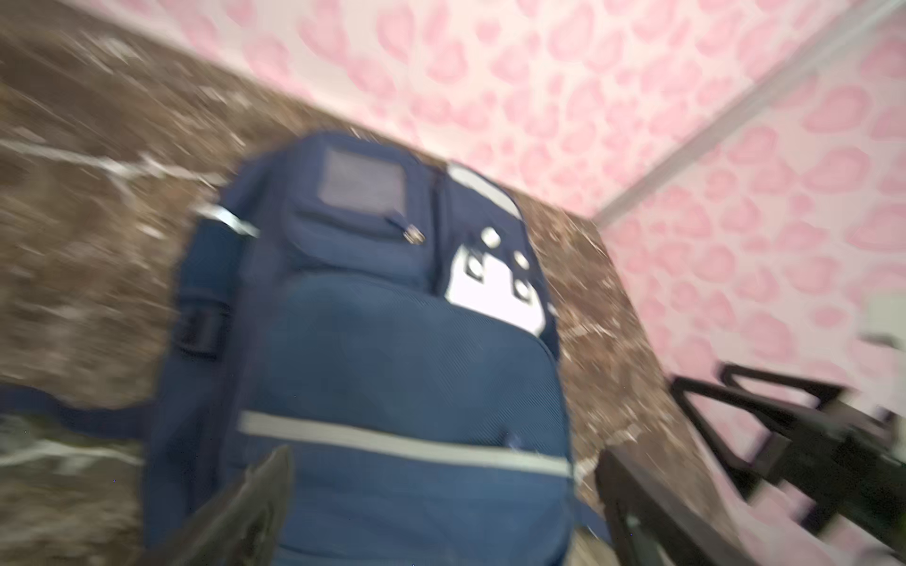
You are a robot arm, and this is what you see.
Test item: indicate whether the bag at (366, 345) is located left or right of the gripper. left
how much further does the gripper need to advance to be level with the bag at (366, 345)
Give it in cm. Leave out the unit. 10.7
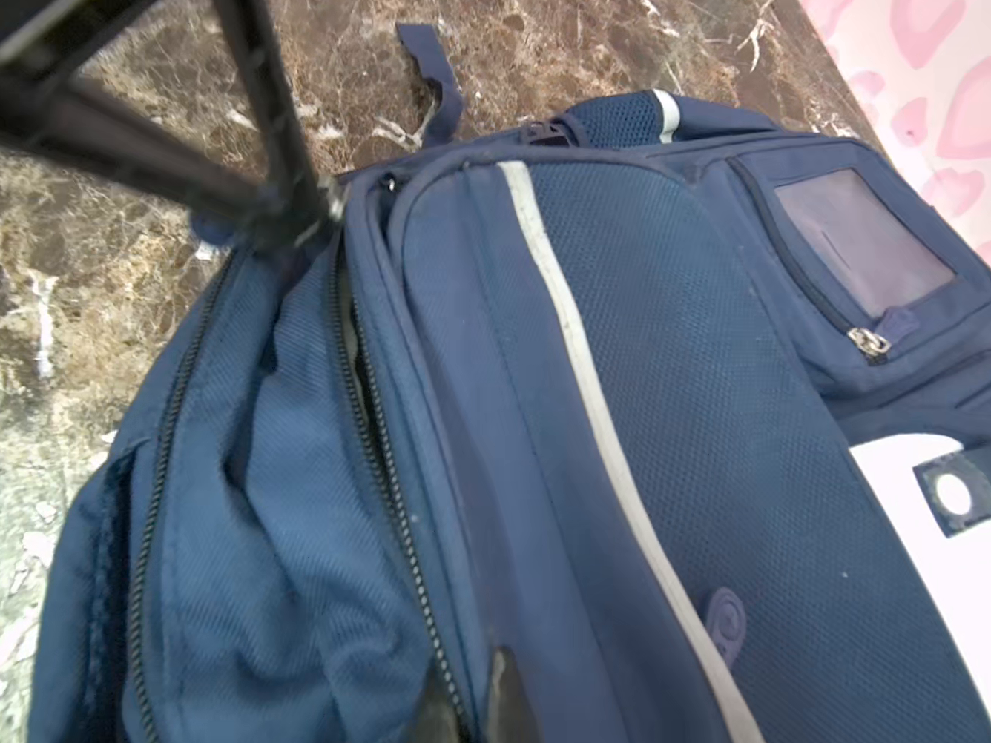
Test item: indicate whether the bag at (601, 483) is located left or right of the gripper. right
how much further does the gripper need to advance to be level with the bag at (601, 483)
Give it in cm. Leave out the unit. 4.3
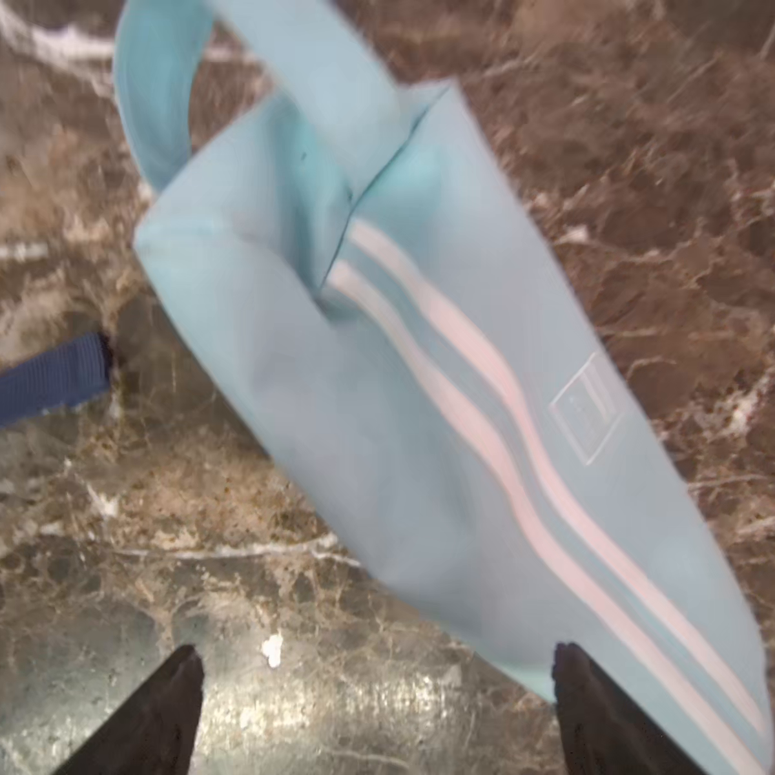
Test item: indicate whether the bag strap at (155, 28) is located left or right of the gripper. left
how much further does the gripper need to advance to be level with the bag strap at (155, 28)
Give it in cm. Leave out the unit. 13.2
